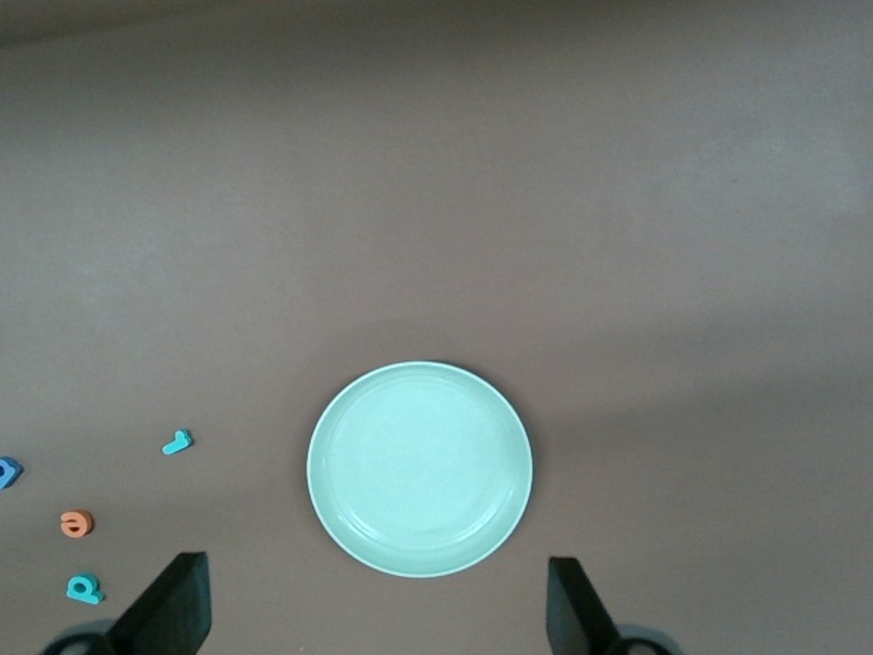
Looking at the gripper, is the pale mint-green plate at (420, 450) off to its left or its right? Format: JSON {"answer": "right"}
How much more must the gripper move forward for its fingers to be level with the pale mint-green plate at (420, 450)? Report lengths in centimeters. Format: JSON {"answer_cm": 35.6}
